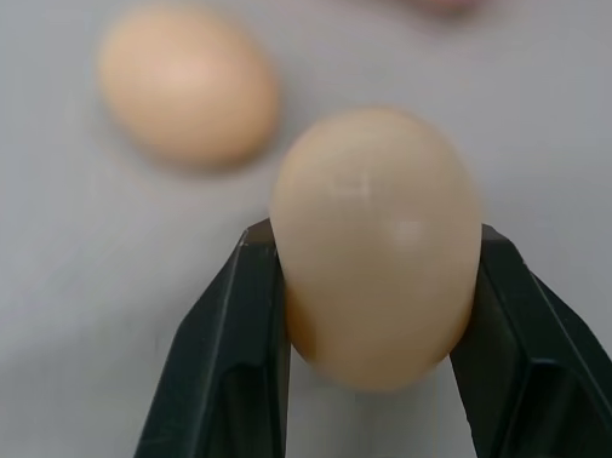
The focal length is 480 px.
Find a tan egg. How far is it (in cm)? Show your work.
Position in the image: (377, 207)
Edge pixels: (281, 264), (480, 233)
Apparent size = √((480 - 281)² + (264 - 233)²) = 201 px
Real size ≈ 3.2 cm
Distance = focal length × real size / apparent size = 480 × 3.2 / 201 = 7.6 cm
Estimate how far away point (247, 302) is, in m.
0.066
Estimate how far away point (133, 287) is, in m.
0.119
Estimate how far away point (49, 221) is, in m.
0.125
